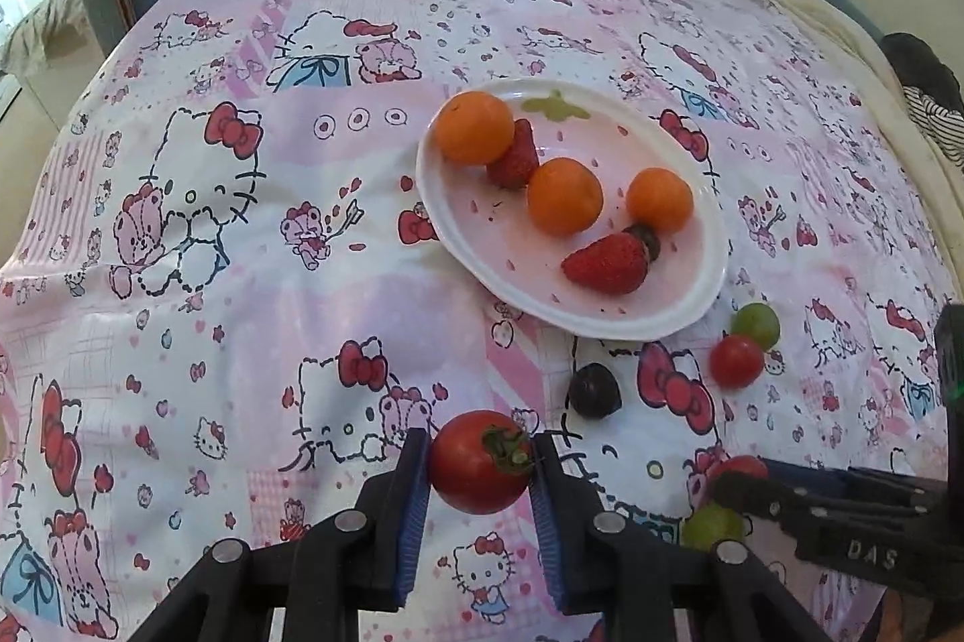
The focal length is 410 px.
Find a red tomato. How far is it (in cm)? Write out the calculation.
Location: (480, 454)
Endpoints: (429, 462), (531, 462)
Size in the image = 531 - 429 = 102 px
Actual size ≈ 2.7 cm
Distance from the camera = focal length · actual size / size in the image = 410 · 2.7 / 102 = 10.9 cm
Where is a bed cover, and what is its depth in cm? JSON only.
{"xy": [227, 312], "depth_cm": 16.4}
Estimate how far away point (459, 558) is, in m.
0.150
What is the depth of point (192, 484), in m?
0.144
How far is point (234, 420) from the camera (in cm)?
15.6
